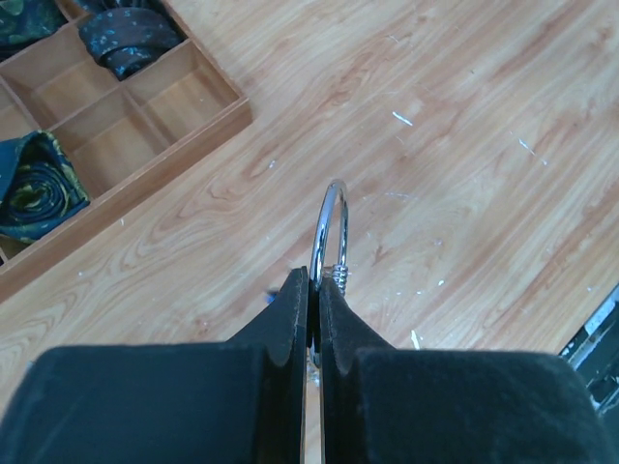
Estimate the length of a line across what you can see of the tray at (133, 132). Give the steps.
Actual size ≈ 18.0 cm
Edge pixels: (18, 54), (130, 209)
Size in the image = sqrt((130 - 18)^2 + (209 - 54)^2) = 191 px
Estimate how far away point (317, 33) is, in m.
0.440
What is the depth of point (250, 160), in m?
0.406
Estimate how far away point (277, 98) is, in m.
0.421
